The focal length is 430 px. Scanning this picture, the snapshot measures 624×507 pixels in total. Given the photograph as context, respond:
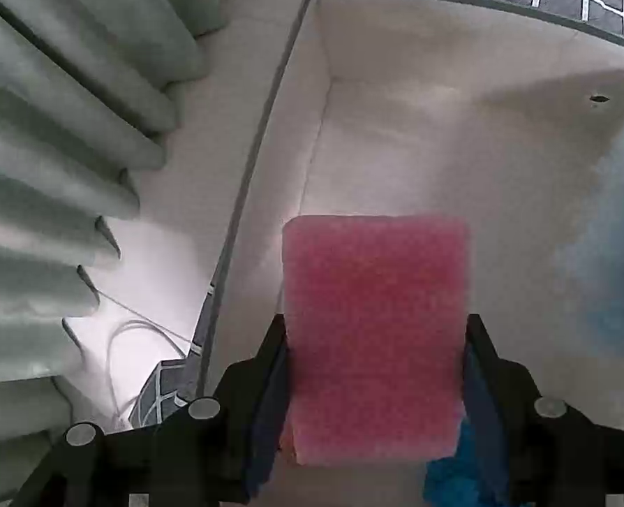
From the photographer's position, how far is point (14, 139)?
1.745 feet

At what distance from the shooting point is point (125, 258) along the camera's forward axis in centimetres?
90.2

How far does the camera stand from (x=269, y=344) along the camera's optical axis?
0.103 m

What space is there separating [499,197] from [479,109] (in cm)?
6.0

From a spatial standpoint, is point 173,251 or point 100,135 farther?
point 173,251

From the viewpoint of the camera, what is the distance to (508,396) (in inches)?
3.11

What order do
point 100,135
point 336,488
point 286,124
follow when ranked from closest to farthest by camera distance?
point 286,124, point 336,488, point 100,135

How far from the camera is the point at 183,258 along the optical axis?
0.879 m

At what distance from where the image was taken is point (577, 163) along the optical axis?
9.24 inches

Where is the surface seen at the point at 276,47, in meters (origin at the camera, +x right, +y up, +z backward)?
(-0.093, 0.469, -0.906)

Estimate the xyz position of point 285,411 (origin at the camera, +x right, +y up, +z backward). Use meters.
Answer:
(-0.007, -0.039, -0.101)

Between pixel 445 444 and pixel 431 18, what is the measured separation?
19.3cm

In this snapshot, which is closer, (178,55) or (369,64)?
(369,64)

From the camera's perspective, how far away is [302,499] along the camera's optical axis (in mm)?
233

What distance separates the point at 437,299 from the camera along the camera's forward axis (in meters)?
0.101

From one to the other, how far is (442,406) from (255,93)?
2.947 ft

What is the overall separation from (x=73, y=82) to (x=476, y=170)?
64.7 cm

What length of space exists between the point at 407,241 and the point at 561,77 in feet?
0.601

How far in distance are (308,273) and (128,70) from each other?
777mm

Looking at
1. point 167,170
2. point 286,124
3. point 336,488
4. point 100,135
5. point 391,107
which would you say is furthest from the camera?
point 167,170

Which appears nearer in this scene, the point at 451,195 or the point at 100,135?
the point at 451,195

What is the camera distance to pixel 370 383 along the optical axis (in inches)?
4.11

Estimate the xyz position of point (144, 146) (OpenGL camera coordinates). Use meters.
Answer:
(-0.360, 0.216, -0.838)
